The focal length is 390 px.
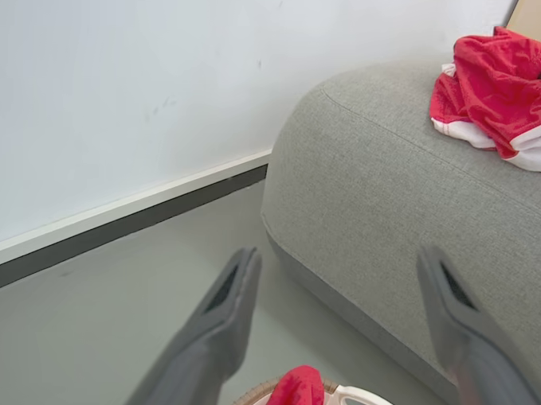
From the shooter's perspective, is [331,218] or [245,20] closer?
[331,218]

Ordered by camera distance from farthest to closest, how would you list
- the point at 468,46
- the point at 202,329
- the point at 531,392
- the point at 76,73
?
the point at 76,73, the point at 468,46, the point at 202,329, the point at 531,392

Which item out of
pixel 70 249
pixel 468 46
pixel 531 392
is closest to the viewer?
pixel 531 392

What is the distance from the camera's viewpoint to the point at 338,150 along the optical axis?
44.4 cm

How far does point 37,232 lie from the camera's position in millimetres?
571

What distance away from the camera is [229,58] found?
25.53 inches

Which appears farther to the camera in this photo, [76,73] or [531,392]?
[76,73]

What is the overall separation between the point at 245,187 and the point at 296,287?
0.943 ft

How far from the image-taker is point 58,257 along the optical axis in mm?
617

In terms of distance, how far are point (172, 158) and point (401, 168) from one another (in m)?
0.411

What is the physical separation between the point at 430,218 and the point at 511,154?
9.9cm

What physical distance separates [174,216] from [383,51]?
0.636m

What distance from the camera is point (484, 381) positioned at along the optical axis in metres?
0.065

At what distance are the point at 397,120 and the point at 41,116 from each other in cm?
41.8

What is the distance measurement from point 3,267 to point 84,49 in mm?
310

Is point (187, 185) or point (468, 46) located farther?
point (187, 185)

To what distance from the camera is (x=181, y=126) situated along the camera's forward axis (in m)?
0.656

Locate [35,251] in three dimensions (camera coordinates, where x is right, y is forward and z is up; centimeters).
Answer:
(-32.6, 58.4, -7.0)

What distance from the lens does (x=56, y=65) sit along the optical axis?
0.485 metres

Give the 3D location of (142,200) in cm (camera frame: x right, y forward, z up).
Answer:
(-20.4, 66.3, 0.2)

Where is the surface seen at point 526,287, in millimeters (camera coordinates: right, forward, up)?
(239, 326, -79)

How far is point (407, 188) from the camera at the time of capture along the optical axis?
394 millimetres

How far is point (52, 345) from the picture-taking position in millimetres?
516
